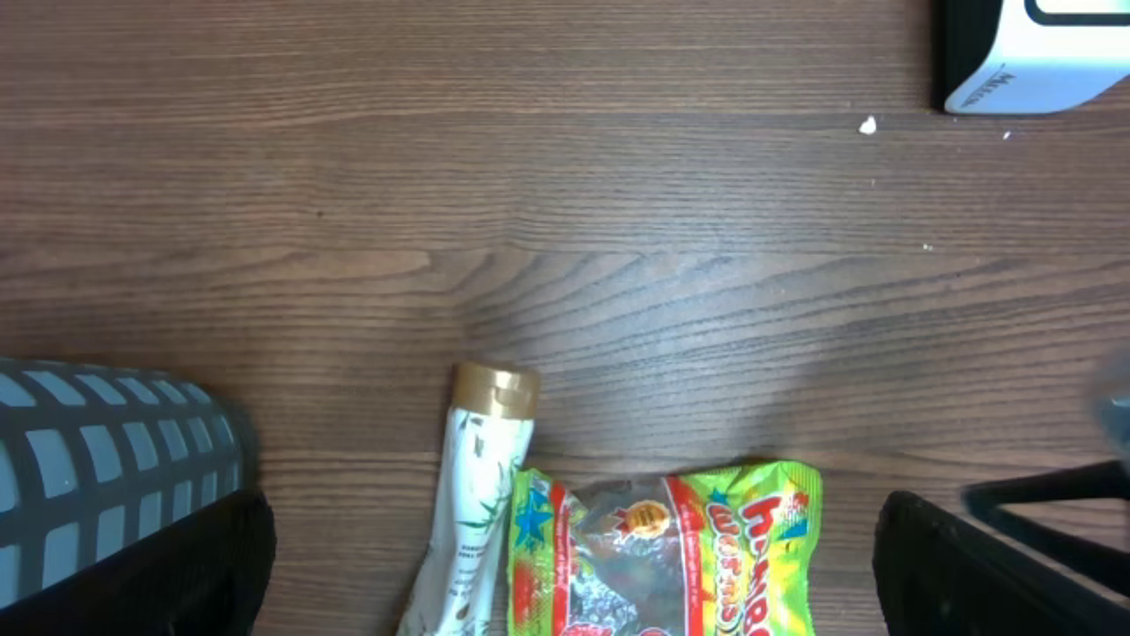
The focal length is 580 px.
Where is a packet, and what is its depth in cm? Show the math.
Position in the image: (661, 555)
Opposite edges: (509, 548), (813, 548)
Apparent size = 813 - 509 = 304 px
Real size ≈ 17.2 cm
Distance from the camera = focal length × real size / apparent size = 580 × 17.2 / 304 = 32.8 cm
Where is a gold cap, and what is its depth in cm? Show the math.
Position in the image: (497, 389)
Opposite edges: (453, 382), (537, 396)
Apparent size = √((537 - 453)² + (396 - 382)²) = 85 px
Real size ≈ 4.6 cm
Distance from the camera = focal length × real size / apparent size = 580 × 4.6 / 85 = 31.4 cm
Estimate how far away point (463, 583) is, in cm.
29.3
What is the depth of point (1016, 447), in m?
0.352
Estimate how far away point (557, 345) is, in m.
0.353
